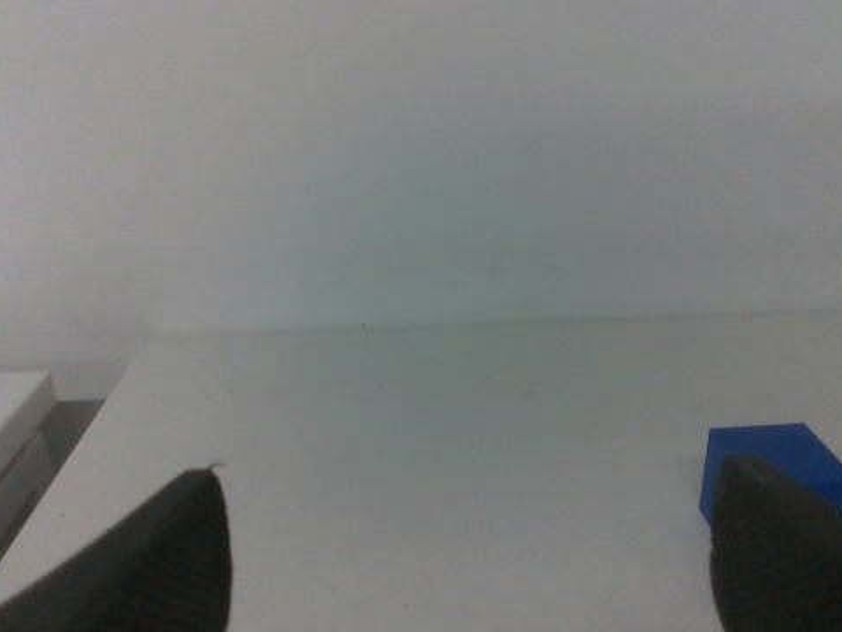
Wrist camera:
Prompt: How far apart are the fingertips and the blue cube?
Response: 31.9 cm

